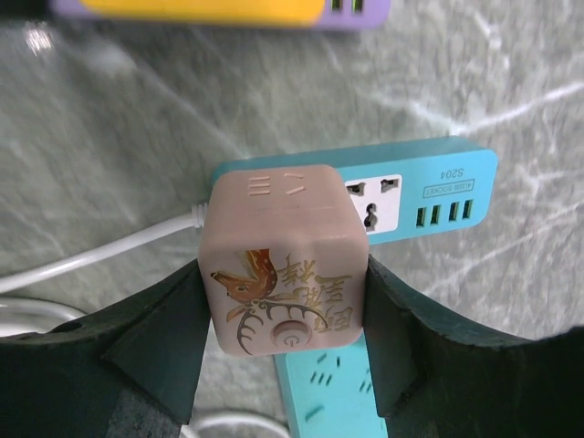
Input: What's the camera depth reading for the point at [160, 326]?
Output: around 9.2 centimetres
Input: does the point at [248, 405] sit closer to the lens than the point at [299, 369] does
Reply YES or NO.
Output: NO
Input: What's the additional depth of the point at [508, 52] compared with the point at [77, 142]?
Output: around 3.4 centimetres
